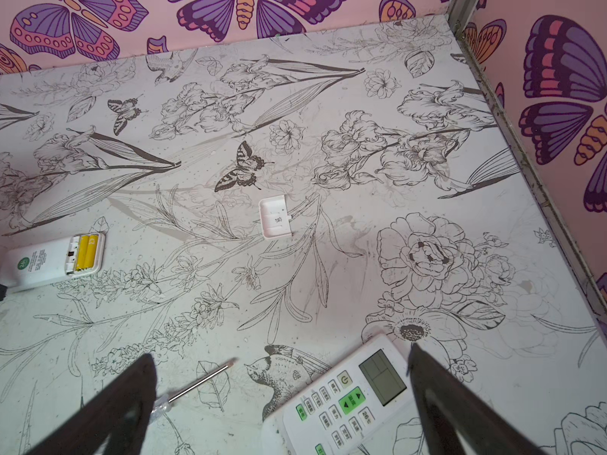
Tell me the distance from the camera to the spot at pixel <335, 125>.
From the lens, the spot at pixel <335, 125> is about 15.4 inches away.

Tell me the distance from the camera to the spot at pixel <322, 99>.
Seen from the camera, the spot at pixel <322, 99> lies at a depth of 16.4 inches.

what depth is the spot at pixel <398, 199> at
The camera sees the spot at pixel <398, 199> at a depth of 13.3 inches.

